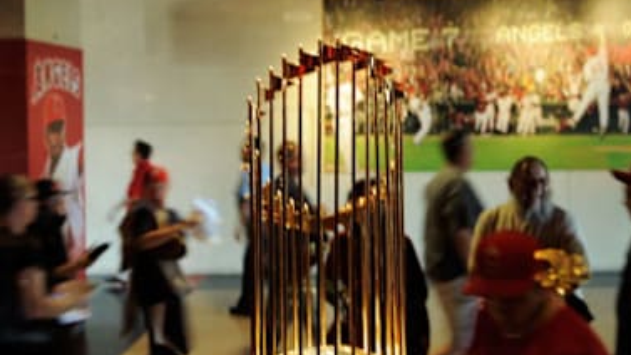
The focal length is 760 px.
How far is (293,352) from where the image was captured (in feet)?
5.97

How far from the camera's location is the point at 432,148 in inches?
305

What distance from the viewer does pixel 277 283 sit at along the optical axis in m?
1.71

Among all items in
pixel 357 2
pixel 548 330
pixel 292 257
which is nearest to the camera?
pixel 292 257

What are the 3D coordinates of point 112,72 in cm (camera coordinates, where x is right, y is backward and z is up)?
(-208, -782, 108)

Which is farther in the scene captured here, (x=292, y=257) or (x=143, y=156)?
(x=143, y=156)

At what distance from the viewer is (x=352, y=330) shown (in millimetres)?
1601

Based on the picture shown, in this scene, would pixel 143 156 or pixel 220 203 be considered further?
pixel 220 203

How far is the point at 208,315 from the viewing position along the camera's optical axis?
6.53 meters

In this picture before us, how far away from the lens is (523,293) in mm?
2601

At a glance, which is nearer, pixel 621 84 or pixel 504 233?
pixel 504 233

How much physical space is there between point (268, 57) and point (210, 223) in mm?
2095

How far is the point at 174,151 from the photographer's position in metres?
7.84

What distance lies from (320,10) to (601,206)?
3.53 m

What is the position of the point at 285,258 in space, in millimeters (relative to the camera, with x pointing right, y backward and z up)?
(-65, -1667, -177)

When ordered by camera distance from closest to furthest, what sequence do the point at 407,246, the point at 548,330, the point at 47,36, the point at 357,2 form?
the point at 548,330 → the point at 407,246 → the point at 47,36 → the point at 357,2

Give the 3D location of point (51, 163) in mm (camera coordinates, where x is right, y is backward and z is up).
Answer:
(-1982, -5724, 109)

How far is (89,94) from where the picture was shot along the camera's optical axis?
25.7 ft

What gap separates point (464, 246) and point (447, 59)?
14.4ft

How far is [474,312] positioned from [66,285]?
1.90 m

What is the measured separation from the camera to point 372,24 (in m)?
7.73

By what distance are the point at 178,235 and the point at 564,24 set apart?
17.5 ft

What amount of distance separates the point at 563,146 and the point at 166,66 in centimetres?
417
